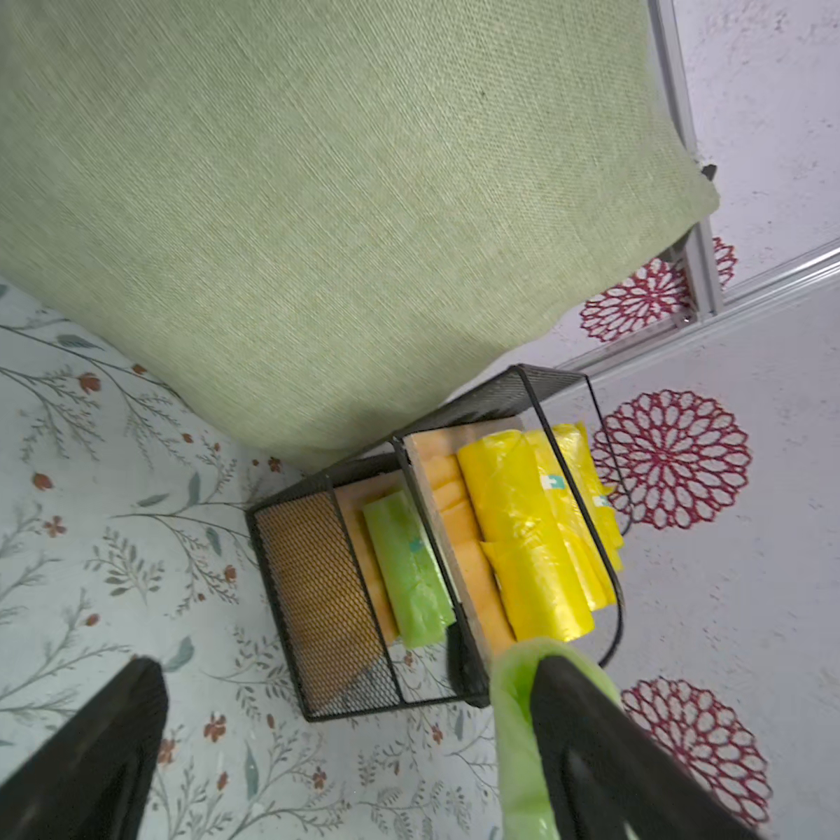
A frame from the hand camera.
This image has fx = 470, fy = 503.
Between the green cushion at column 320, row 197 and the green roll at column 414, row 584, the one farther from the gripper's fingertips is the green roll.
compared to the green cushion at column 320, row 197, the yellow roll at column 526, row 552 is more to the right in this shot.
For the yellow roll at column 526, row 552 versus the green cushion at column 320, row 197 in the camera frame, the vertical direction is down.
